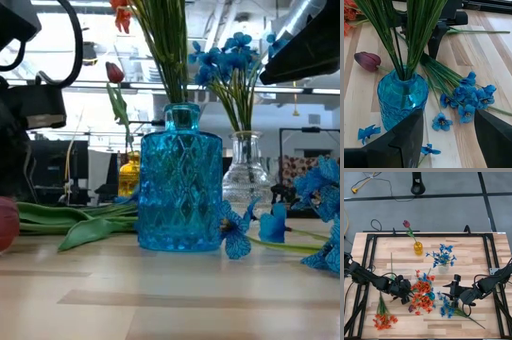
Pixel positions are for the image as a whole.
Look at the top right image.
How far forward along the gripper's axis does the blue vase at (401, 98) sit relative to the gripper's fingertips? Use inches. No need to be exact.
Approximately 3 in
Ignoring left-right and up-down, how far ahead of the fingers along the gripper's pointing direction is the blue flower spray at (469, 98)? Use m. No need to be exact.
Approximately 0.17 m
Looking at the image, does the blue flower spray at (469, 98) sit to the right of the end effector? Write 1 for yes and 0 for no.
1
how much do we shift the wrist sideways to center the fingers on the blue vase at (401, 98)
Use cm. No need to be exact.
Left: 5 cm
